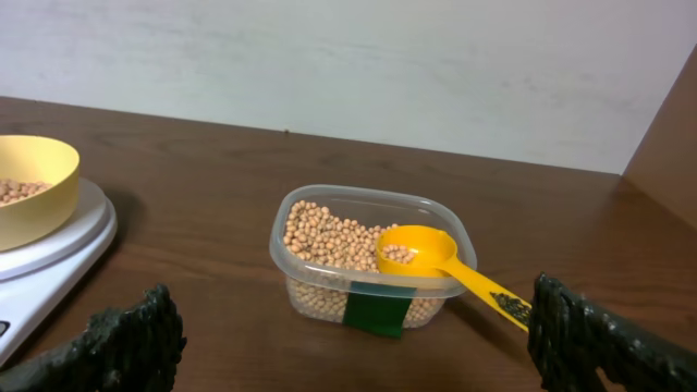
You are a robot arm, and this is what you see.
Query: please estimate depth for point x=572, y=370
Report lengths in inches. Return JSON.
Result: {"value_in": 2.8}
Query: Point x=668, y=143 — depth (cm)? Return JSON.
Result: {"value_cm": 57.0}
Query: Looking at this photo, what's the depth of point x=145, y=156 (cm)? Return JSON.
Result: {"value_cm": 47.8}
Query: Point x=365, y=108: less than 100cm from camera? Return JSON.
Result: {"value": true}
